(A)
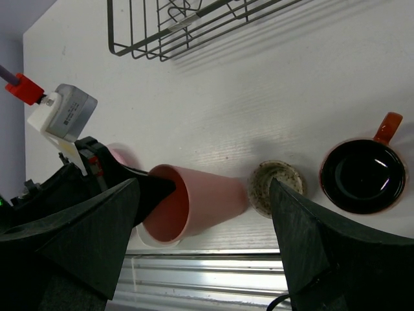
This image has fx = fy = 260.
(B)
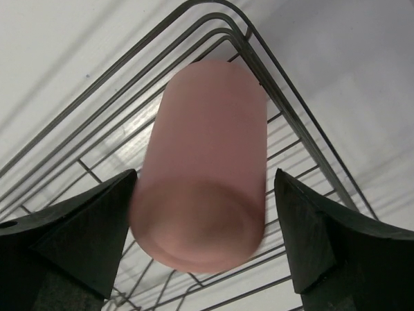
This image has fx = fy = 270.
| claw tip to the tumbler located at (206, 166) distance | 1.7 inches |
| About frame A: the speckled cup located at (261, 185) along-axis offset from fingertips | 4.3 inches |
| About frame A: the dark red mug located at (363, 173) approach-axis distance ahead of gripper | 3.3 inches |
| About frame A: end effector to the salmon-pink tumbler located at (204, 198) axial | 2.3 inches |
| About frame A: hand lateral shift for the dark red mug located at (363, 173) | right: 6.8 inches |
